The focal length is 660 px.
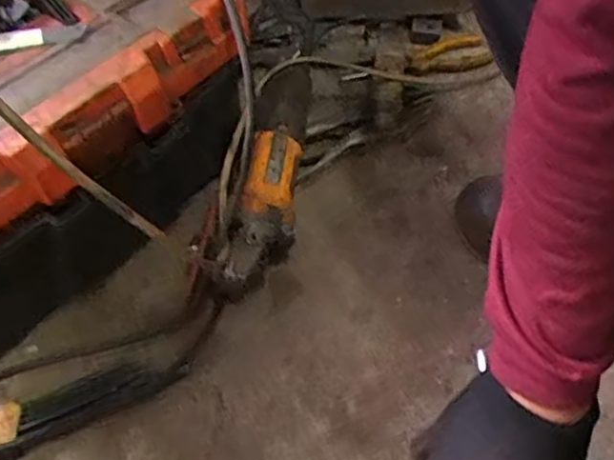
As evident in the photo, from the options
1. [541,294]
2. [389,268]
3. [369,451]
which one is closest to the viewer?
[541,294]

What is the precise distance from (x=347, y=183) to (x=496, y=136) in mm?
192

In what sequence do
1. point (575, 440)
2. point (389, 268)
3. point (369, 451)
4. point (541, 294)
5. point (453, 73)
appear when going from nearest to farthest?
point (541, 294)
point (575, 440)
point (369, 451)
point (389, 268)
point (453, 73)

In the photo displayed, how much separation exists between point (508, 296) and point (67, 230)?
0.338 metres

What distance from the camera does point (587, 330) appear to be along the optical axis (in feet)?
1.296

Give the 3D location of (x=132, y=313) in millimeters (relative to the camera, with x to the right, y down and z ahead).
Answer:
(-165, 79, 630)

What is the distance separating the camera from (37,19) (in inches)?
22.35

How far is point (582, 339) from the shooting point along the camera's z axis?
1.299ft

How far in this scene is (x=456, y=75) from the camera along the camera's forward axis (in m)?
0.812

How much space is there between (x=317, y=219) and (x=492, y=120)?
0.254 metres

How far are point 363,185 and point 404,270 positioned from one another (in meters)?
0.113

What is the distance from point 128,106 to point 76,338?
0.229 meters

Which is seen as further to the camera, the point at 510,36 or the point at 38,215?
the point at 38,215

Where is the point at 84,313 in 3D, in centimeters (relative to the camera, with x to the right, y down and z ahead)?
(-20.8, 7.8, 62.5)

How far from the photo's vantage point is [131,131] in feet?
1.754

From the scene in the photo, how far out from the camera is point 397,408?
0.582 meters

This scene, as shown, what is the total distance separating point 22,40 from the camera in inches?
21.66

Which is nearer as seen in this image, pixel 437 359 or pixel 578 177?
pixel 578 177

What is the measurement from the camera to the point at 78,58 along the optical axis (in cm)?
53.3

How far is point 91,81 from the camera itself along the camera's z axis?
1.693 feet

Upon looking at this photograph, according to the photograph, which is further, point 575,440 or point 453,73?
point 453,73

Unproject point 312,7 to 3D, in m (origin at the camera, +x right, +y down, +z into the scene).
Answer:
(0.007, -0.285, 0.832)

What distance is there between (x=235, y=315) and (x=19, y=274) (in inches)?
7.74
